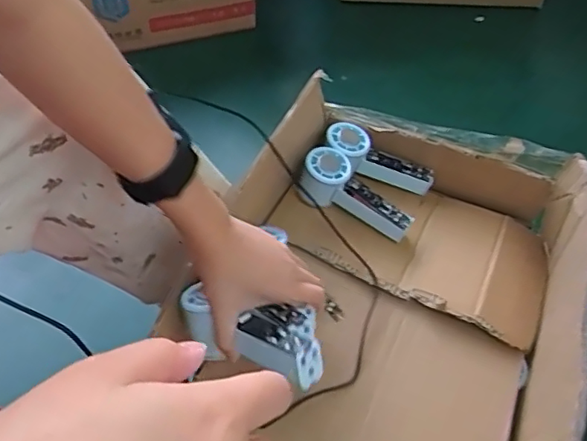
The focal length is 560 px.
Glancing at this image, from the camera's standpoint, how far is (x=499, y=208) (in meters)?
0.754

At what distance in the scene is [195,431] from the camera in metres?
0.155

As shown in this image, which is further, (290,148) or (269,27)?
(269,27)

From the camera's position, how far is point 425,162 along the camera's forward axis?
0.746m

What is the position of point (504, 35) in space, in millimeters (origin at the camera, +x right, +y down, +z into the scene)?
(504, -442, 1336)

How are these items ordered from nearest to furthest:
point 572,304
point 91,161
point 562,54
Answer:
point 91,161
point 572,304
point 562,54

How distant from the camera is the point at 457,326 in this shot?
64.6 centimetres

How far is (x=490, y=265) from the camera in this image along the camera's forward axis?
65.2cm

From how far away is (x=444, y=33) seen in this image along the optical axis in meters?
1.333

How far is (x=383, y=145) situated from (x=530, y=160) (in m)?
0.184

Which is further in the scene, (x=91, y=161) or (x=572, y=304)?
(x=572, y=304)

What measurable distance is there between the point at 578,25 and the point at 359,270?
0.987 meters

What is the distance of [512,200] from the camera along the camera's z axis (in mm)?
732

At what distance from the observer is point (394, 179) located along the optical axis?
743mm

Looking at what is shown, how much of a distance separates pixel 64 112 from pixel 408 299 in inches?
17.49

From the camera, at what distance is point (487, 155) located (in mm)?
692

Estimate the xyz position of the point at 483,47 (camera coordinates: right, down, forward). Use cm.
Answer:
(45.2, -41.2, 133.2)

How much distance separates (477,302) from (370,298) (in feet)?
0.395

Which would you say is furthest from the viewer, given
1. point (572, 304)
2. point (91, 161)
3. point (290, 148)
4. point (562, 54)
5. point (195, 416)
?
point (562, 54)

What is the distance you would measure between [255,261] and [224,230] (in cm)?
4.3

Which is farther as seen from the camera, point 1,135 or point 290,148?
point 290,148

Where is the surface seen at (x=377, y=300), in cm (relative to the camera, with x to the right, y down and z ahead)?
(10.0, 9.5, 66.2)

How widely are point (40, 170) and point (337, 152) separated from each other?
37.8 centimetres
